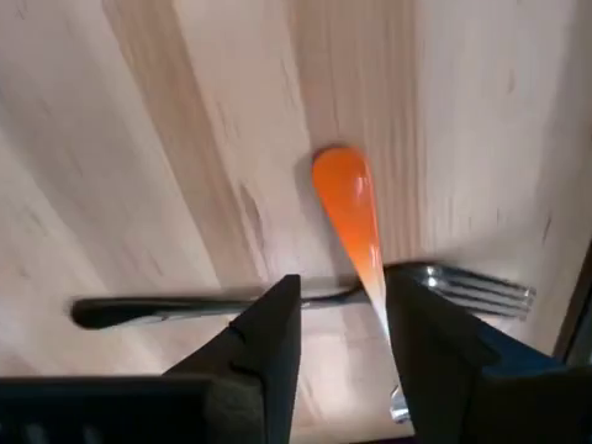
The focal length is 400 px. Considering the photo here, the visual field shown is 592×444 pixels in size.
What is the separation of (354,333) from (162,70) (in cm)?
13.6

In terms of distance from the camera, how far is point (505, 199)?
0.14 metres

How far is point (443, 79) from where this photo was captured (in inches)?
4.51

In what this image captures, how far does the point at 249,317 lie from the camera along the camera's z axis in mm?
77

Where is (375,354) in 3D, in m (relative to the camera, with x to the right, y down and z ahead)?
(0.039, 0.066, 0.196)

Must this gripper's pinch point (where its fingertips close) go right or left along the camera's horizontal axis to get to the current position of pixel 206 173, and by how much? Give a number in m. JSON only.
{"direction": "left", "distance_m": 0.043}

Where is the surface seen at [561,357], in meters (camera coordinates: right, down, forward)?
(0.135, 0.069, 0.198)

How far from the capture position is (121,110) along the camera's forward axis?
0.391 ft

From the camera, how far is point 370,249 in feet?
0.48

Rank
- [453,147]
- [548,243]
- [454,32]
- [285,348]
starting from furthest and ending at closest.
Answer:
[548,243] > [453,147] > [454,32] > [285,348]

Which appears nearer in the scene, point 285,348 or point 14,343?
point 285,348

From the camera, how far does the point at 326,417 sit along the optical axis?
0.23m

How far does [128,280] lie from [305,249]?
72 millimetres

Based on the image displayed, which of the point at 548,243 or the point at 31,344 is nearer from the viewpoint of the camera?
the point at 548,243

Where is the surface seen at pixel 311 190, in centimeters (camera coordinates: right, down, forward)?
(0.5, -1.1, 13.8)

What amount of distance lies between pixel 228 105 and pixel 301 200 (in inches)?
1.60

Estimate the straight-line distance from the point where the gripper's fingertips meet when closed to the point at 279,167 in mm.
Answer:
47

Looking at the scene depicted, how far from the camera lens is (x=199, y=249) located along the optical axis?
0.15 metres

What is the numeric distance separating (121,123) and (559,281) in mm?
179

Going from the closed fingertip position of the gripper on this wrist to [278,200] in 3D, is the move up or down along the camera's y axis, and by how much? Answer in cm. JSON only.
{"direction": "up", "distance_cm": 2.6}

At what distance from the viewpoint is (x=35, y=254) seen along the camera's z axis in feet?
0.50

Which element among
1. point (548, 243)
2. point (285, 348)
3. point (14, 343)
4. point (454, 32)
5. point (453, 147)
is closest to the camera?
point (285, 348)

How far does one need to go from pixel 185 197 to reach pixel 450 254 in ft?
0.34

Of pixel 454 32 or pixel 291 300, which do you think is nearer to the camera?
pixel 291 300

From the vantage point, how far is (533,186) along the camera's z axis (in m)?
0.14

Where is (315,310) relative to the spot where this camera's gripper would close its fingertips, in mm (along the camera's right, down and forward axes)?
(-5, 20, 67)

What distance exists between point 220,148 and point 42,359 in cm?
14.7
